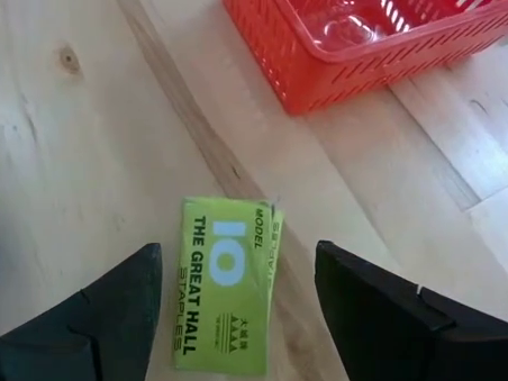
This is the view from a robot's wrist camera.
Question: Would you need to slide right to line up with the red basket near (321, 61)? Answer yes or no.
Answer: Yes.

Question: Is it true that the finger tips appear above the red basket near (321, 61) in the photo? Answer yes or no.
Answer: No.

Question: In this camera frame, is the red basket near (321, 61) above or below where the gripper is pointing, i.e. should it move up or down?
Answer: up

